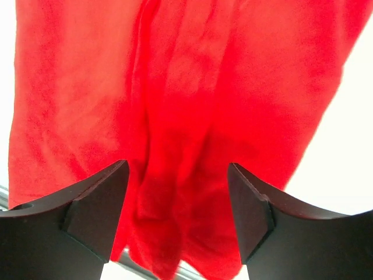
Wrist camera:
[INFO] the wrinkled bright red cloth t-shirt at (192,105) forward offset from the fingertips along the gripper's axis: 3.3 cm
